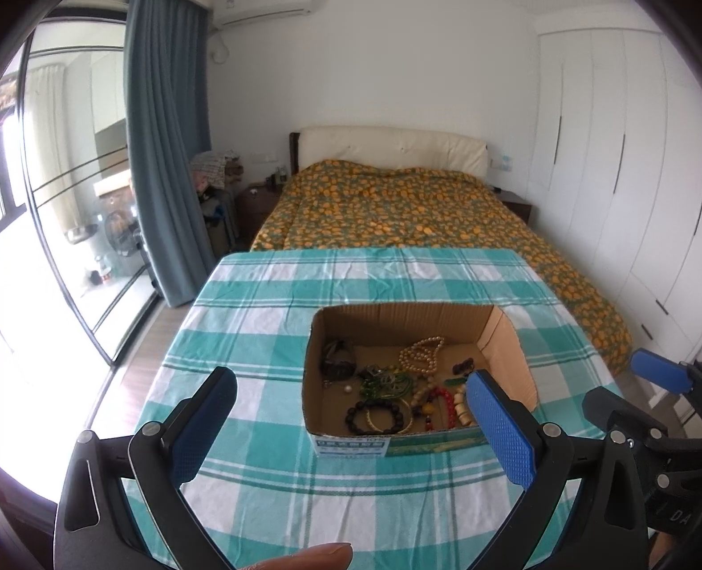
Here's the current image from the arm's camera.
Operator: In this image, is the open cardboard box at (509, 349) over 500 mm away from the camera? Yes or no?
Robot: No.
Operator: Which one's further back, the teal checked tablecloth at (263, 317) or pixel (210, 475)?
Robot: The teal checked tablecloth at (263, 317) is further away.
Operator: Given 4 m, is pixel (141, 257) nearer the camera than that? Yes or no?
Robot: Yes.
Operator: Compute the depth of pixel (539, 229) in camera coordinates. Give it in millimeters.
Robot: It's about 2279 mm away.
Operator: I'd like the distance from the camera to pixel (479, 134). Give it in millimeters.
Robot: Depth: 2112 mm.
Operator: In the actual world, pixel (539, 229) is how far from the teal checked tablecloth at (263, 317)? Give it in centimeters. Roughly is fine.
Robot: It comes to 280 cm.
